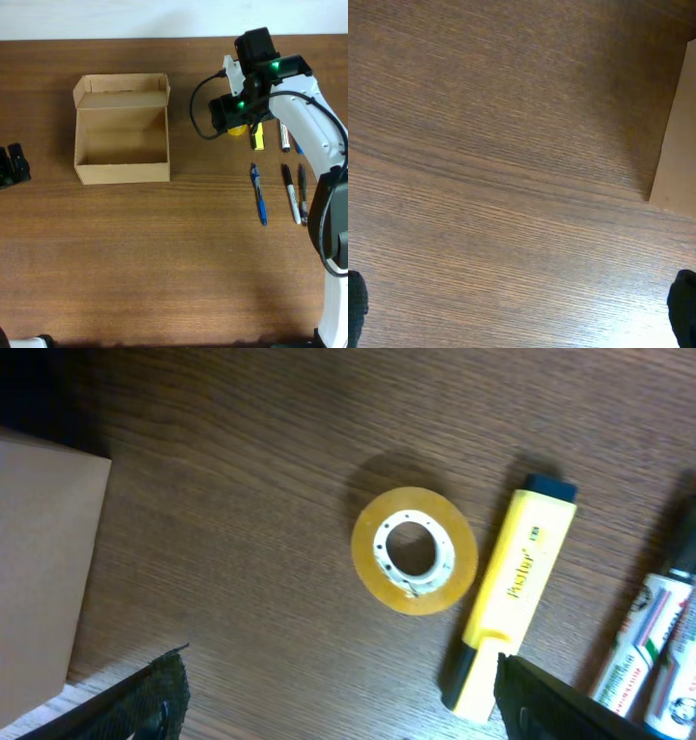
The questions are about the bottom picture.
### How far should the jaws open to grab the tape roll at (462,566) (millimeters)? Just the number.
59

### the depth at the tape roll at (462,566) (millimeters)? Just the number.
155

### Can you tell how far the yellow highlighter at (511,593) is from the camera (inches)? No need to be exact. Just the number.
6

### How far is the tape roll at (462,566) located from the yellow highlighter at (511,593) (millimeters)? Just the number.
27

